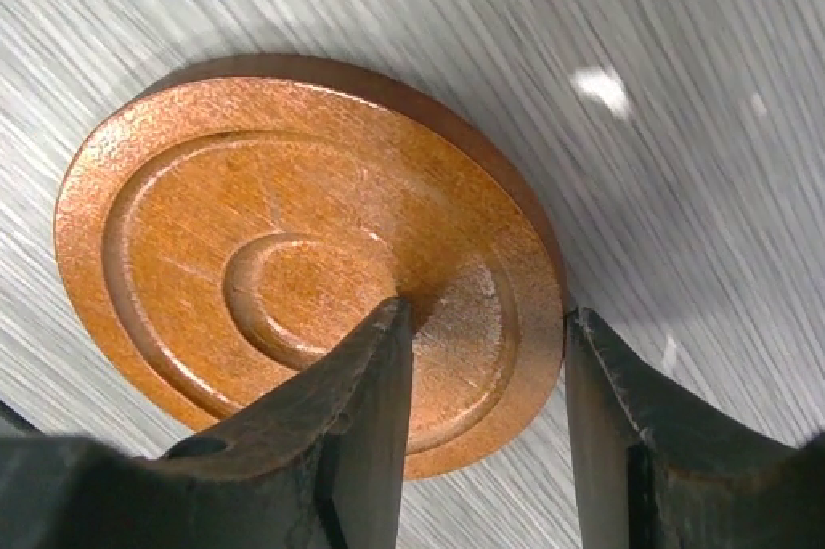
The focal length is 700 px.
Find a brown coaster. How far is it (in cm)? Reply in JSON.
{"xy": [283, 195], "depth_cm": 13.3}
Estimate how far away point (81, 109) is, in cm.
13.8
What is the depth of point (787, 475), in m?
0.041
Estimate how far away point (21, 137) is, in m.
0.144
